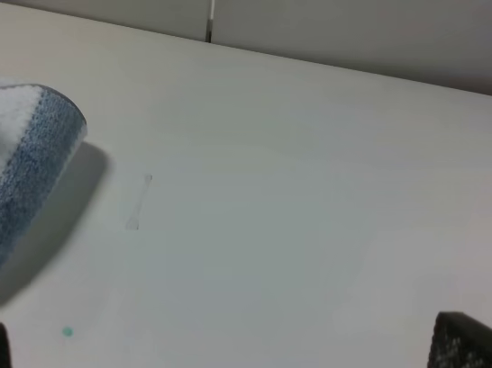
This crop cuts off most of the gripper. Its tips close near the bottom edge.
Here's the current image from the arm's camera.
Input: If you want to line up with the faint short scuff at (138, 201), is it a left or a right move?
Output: Left, judging by the image.
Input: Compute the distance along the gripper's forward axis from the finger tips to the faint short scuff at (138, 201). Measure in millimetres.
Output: Something like 355 millimetres.
